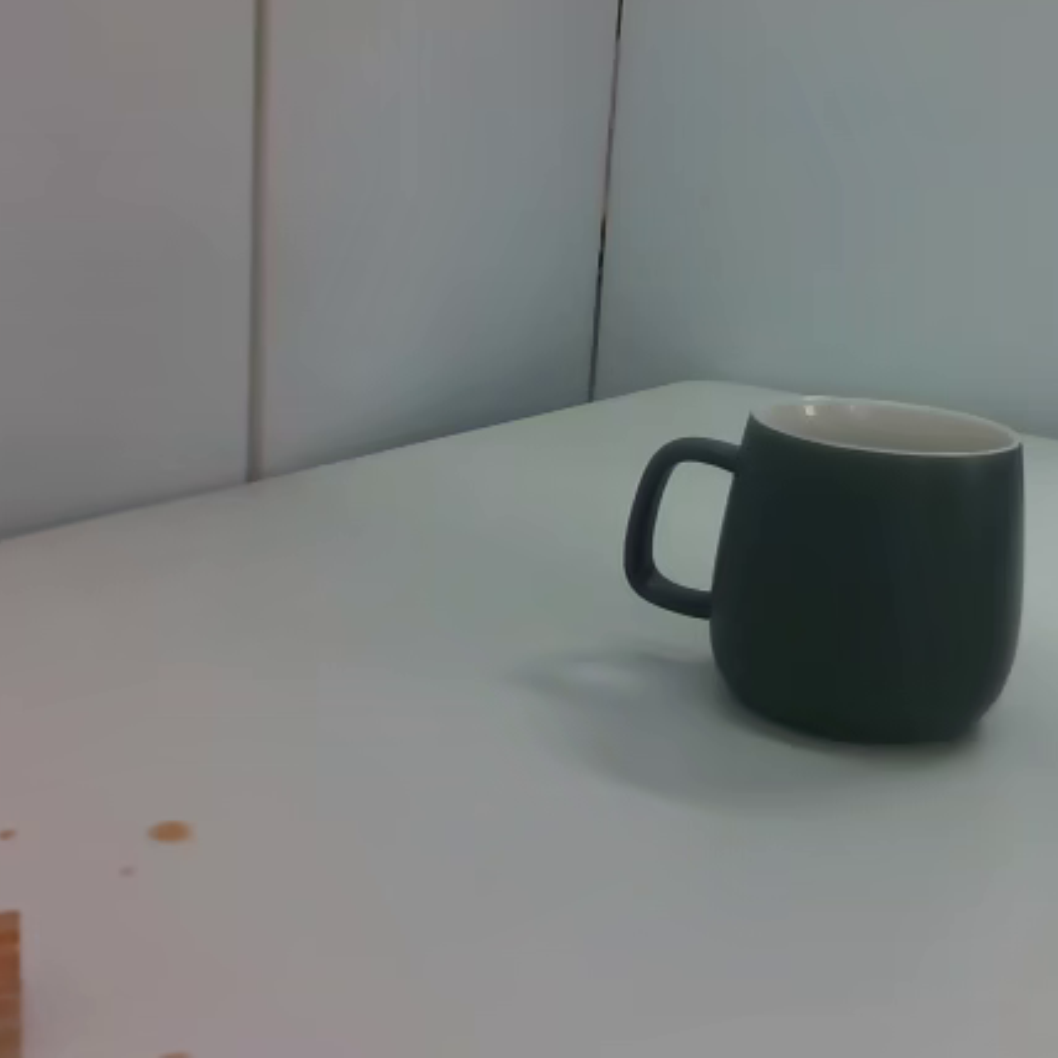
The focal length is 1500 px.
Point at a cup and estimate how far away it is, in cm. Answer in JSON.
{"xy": [861, 606], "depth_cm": 42.5}
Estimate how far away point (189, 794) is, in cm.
38.0
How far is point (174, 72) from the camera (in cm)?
58.7
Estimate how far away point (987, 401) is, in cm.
89.2
